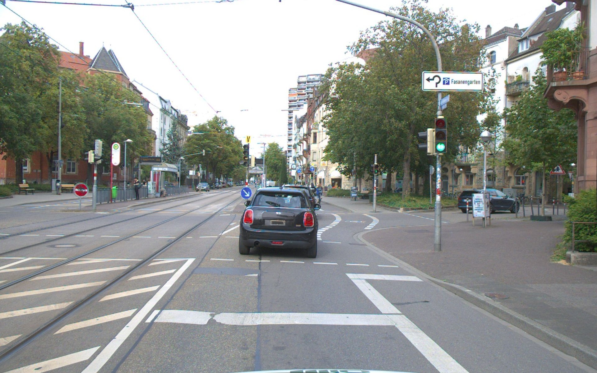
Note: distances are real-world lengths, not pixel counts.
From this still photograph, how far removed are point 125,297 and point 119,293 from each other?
213 mm

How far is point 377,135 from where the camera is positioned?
1287 inches

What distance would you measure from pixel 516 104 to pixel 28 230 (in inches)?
813

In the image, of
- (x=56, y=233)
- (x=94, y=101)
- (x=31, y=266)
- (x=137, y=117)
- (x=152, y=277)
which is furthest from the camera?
(x=137, y=117)

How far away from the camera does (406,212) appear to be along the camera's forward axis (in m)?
28.8

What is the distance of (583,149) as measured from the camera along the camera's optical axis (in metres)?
17.3

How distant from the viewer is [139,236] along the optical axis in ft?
46.2

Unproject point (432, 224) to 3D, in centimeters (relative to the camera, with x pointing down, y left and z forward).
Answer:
(165, -552, 2136)

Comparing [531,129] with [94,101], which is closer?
[531,129]

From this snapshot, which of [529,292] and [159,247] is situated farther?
[159,247]

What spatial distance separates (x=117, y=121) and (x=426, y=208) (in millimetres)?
40865

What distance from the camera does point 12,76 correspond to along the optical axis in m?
41.1

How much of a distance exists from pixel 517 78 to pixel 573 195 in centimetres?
4863

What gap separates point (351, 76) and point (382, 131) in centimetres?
412

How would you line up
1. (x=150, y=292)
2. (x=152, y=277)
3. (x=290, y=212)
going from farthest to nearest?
(x=290, y=212) → (x=152, y=277) → (x=150, y=292)

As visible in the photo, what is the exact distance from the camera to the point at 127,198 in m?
35.5

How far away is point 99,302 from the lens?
6.38 metres

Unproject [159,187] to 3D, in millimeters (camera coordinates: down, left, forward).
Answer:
(352, 12600, 43980)

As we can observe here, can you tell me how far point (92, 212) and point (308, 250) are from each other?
50.7 feet

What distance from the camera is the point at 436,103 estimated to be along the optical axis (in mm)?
32200

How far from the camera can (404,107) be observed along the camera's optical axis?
102 feet

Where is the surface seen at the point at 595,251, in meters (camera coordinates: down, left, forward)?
(1.31, -5.94, 10.19)

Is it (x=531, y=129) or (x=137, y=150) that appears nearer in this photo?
(x=531, y=129)
